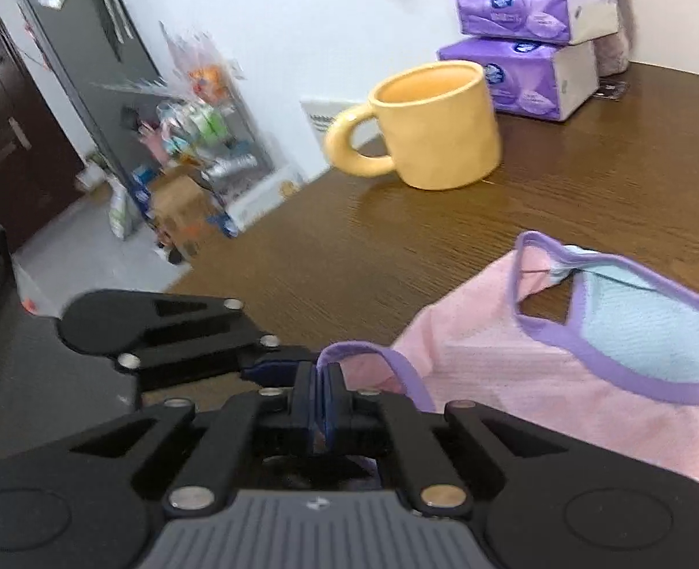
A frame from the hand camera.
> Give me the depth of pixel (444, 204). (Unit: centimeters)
approx. 31.8cm
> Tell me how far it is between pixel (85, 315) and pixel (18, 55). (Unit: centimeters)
approx. 439.3cm
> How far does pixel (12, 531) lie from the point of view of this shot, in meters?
approx. 0.035m
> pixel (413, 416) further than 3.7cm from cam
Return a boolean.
true
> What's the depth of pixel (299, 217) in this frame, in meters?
approx. 0.377m
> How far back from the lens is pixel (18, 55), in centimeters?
approx. 266.4cm
